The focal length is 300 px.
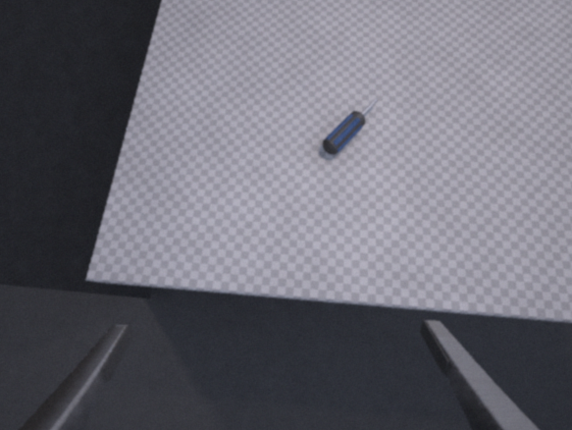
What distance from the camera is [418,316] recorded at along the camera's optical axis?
3.106 feet

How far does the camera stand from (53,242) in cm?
57.2

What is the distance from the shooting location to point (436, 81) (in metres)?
0.378

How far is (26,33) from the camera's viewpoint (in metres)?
0.494

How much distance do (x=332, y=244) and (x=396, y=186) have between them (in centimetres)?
10.0

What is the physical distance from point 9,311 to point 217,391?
2.369 feet

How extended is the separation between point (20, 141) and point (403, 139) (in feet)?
1.913

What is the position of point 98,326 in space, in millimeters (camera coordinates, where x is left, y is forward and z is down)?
(591, 953, 353)

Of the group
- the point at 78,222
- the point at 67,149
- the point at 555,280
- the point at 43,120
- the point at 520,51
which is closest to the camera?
the point at 555,280

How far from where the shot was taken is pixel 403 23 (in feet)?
1.337

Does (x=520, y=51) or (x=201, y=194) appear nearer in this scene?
(x=201, y=194)

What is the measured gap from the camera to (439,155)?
34.6 centimetres

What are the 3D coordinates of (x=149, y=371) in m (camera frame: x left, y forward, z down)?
(0.412, 0.910, 0.475)

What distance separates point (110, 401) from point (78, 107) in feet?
2.689

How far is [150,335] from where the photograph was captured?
3.092 ft

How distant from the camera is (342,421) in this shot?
2.826 feet
